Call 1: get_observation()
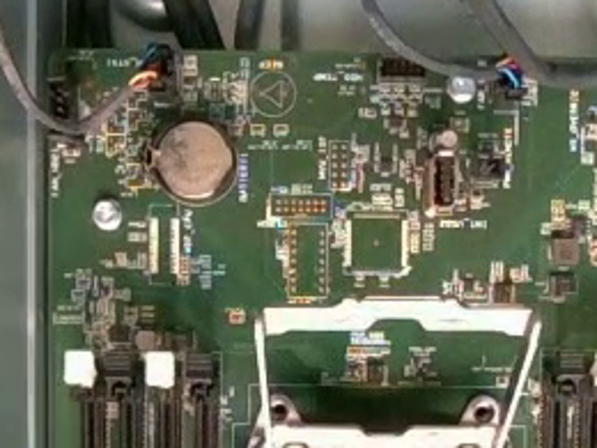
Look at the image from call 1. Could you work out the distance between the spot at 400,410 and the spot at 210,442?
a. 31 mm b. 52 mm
b. 52 mm
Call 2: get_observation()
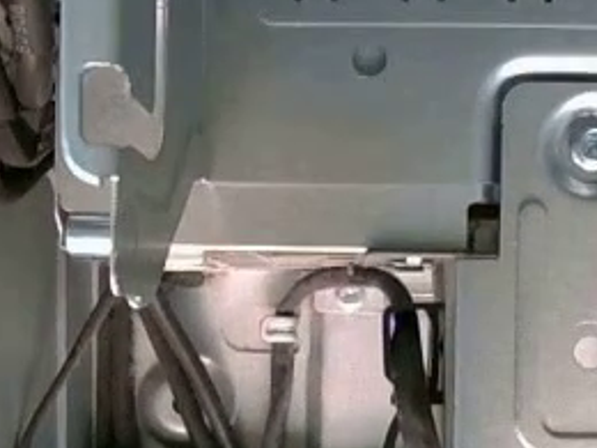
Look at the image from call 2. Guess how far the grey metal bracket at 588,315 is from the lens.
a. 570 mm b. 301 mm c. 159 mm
c. 159 mm
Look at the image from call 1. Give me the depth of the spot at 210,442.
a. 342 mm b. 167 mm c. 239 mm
c. 239 mm
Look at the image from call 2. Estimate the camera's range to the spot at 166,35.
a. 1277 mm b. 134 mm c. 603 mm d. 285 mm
b. 134 mm
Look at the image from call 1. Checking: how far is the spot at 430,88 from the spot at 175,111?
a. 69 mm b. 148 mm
a. 69 mm
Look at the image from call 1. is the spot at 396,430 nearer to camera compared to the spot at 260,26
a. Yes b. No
a. Yes
